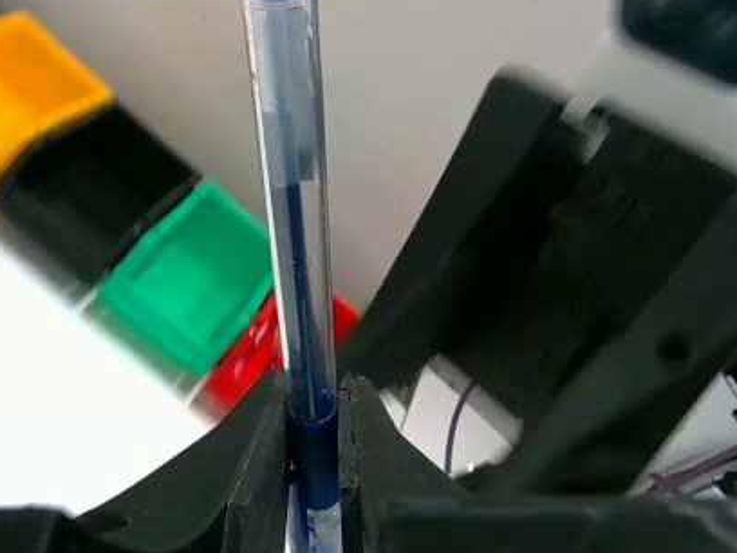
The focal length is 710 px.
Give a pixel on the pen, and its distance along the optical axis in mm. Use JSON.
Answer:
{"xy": [297, 192], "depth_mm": 99}

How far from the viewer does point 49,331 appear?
591mm

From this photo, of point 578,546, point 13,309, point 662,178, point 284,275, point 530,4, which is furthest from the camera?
point 530,4

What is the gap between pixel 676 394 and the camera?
176mm

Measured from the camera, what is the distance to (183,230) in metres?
0.76

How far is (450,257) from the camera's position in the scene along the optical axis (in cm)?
19.8

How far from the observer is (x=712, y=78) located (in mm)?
185

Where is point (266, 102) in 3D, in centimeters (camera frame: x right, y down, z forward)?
(-1.3, -2.2, 9.0)

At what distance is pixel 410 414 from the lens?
85.9 cm

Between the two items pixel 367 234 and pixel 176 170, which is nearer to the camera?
pixel 176 170

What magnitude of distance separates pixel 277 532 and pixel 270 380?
2.9cm

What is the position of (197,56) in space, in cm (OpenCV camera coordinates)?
(-20.3, -26.1, 84.2)

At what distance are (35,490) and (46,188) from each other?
31.1 centimetres

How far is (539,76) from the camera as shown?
2.474ft

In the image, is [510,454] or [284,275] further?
[510,454]

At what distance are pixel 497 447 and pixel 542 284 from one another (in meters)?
0.77

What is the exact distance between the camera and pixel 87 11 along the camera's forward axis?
0.85 meters

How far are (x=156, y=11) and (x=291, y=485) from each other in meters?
0.81
